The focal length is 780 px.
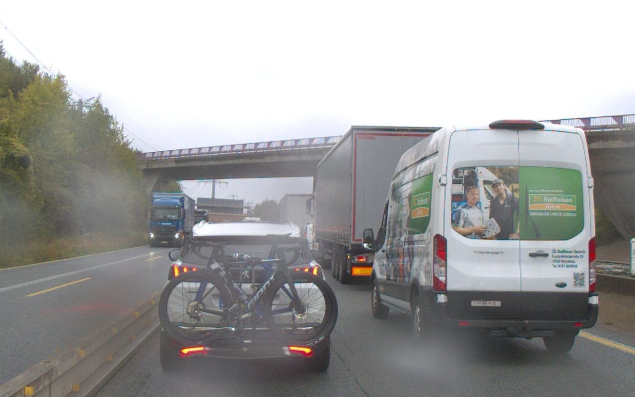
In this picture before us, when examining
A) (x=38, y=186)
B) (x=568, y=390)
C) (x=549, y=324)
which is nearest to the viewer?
(x=568, y=390)

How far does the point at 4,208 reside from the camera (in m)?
35.6

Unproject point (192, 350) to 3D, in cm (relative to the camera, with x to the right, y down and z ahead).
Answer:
(-112, 130, 695)

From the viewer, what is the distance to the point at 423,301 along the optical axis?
30.8 feet

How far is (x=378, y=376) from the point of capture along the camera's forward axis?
819 cm

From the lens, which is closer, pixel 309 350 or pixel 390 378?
pixel 309 350

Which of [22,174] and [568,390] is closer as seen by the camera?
[568,390]

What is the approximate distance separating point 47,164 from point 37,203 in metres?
4.92

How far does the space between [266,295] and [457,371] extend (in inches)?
115

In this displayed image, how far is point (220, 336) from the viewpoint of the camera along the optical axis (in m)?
7.01

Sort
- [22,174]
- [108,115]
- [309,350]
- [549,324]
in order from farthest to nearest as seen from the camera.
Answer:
[108,115] > [22,174] > [549,324] > [309,350]

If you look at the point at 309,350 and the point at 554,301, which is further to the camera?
the point at 554,301

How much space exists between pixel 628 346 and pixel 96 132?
59.0 metres

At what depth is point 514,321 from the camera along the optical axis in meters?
8.97

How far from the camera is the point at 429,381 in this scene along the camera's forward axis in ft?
27.9

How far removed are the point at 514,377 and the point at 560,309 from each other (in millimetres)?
1070

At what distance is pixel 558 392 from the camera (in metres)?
7.61

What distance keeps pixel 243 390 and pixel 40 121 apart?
50.0 metres

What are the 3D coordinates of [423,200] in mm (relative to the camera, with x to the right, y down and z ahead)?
(1380, 33, 10219)

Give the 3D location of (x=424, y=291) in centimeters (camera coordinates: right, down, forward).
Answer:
(139, 115, 1018)

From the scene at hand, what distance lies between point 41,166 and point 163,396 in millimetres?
40155

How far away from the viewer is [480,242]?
9.11 meters

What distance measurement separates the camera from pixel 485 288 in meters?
9.04
